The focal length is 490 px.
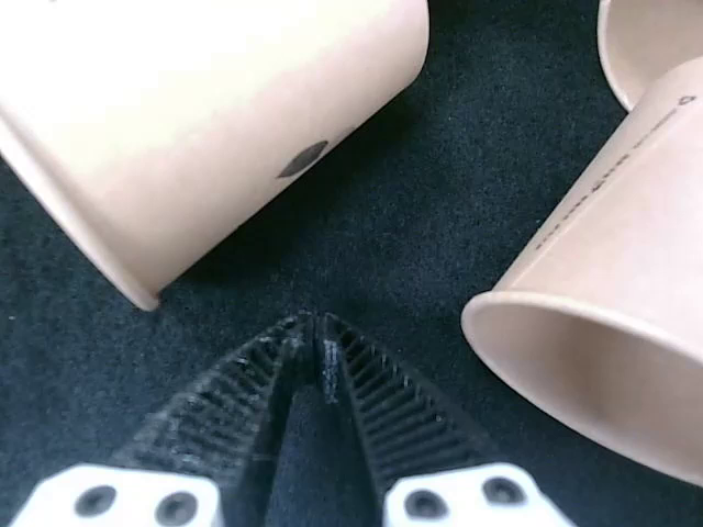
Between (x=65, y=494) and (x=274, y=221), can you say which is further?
(x=274, y=221)

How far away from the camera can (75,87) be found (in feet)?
0.321

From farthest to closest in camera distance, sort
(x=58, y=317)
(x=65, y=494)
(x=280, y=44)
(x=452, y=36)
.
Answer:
(x=452, y=36), (x=58, y=317), (x=280, y=44), (x=65, y=494)

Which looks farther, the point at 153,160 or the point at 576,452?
the point at 576,452

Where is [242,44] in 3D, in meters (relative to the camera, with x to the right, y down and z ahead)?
(-0.028, -0.051, 0.116)

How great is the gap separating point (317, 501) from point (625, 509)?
0.104 meters

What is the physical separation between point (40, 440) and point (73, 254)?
5.9cm

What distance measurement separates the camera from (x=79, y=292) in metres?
0.162

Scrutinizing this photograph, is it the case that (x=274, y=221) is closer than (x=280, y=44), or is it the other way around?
(x=280, y=44)

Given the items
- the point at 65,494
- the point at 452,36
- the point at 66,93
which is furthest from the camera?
the point at 452,36

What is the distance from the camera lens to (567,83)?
193 mm

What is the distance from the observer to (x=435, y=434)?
94mm

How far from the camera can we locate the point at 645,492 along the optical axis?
0.169 metres

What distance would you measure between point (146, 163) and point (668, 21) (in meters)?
0.184

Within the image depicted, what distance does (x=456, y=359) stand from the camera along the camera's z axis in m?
0.171

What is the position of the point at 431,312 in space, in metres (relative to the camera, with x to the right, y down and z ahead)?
(0.025, 0.017, 0.173)

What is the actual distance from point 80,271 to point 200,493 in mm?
118

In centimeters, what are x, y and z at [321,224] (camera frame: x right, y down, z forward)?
(-1.4, -1.4, 17.5)

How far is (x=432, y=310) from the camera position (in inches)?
6.81

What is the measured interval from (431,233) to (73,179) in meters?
0.114

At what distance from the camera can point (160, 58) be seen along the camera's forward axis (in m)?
0.107

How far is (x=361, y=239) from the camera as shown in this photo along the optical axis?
0.175 m
